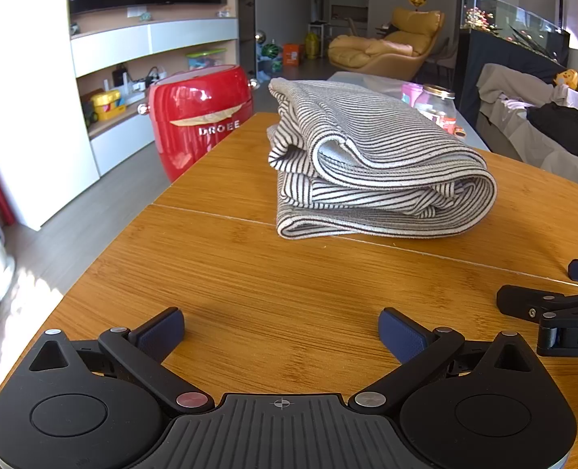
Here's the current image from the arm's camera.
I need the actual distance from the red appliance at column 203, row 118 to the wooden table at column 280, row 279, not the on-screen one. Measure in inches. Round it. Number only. 20
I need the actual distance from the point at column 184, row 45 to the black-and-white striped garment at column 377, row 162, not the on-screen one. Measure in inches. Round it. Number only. 83
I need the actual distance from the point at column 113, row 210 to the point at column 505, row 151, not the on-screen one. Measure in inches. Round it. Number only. 82
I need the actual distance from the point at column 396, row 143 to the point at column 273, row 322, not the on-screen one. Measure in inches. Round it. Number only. 6
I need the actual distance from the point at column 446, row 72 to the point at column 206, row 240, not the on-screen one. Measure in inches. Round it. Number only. 189
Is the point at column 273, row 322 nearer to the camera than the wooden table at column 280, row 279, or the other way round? point at column 273, row 322
